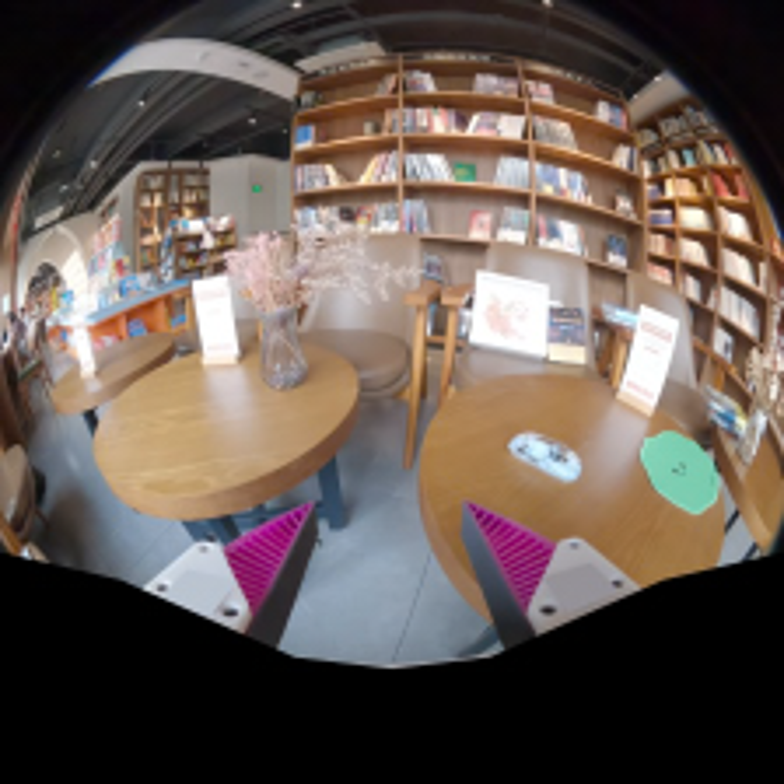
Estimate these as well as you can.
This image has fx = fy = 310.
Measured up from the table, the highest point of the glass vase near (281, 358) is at 5.1 inches.
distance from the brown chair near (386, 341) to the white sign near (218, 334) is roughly 24.2 inches
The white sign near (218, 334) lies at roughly 25.2 inches from the camera.
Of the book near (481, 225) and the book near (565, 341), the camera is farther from the book near (481, 225).
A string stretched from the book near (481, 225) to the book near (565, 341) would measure 53.3 inches.
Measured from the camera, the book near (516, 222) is 64.5 inches away.
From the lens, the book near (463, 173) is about 67.6 inches away.
